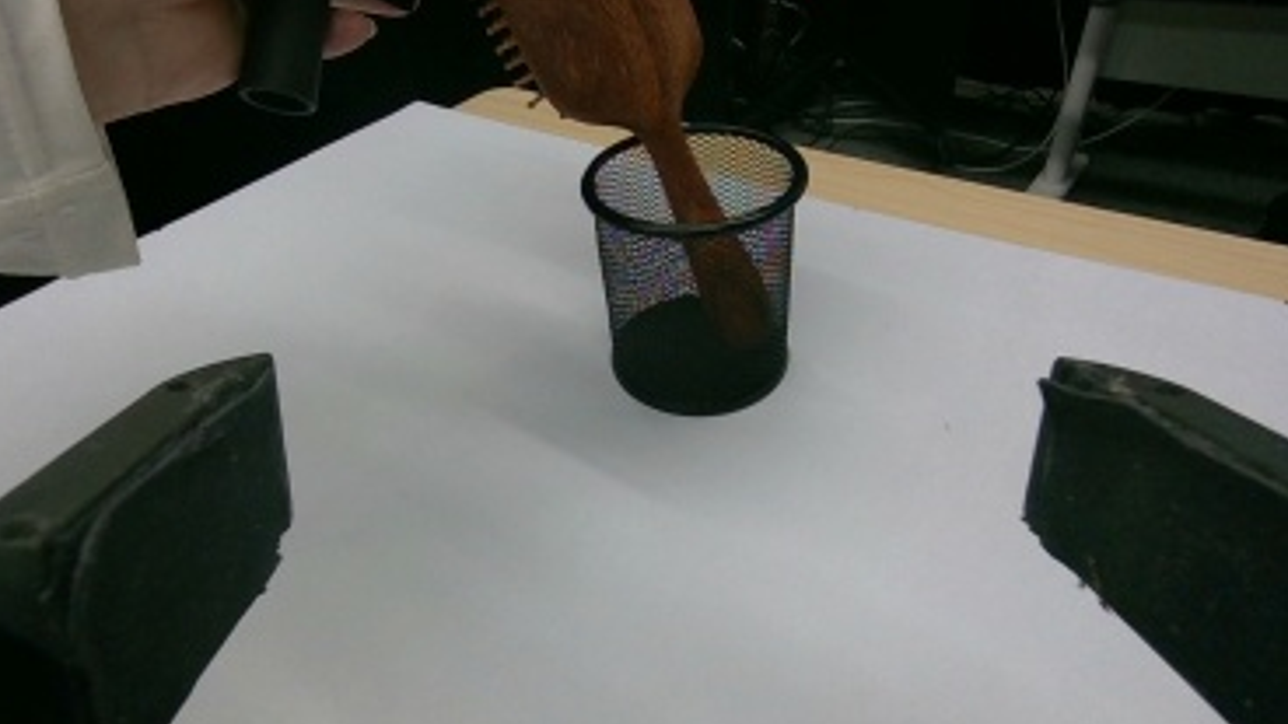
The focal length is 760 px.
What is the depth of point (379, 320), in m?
0.42
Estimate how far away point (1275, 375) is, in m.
0.31
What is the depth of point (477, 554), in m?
0.29
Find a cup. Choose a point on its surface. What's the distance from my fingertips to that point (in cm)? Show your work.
Where the fingertips would meet: pixel (646, 375), depth ≈ 11.2 cm
Cup: pixel (694, 372), depth ≈ 32.3 cm
Ahead = object depth − fingertip depth = 32.3 − 11.2 = 21.1 cm
Right of the fingertips ≈ 3.7 cm
Down from the fingertips ≈ 1.1 cm
Straight-line distance = √(ahead² + right² + down²) = √(21.1² + 3.7² + 1.1²) = 21.5 cm
